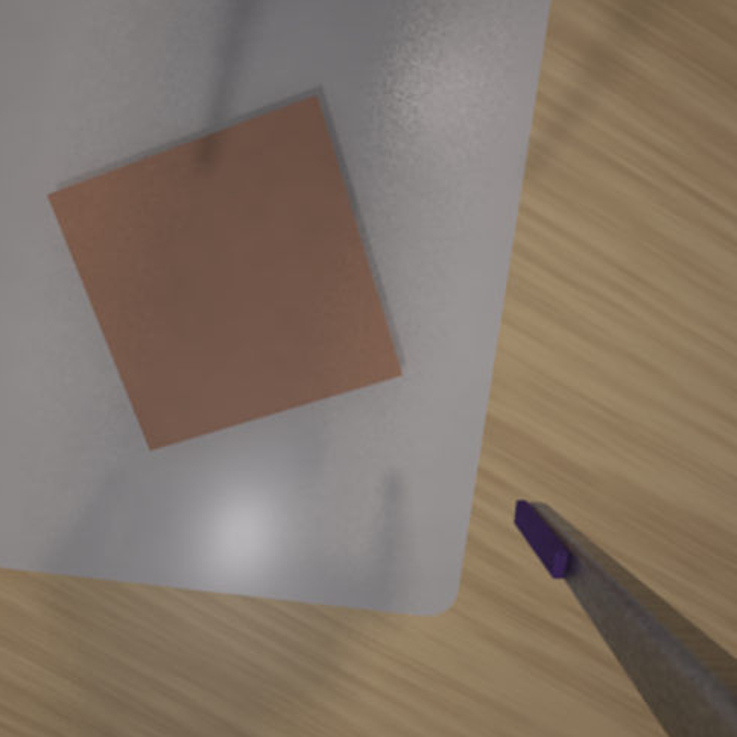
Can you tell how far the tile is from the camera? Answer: About 7.5 inches
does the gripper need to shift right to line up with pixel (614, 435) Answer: Yes
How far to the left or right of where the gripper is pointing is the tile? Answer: 0.8 inches left
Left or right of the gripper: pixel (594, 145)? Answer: Right
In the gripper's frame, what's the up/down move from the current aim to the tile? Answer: 1.4 inches up
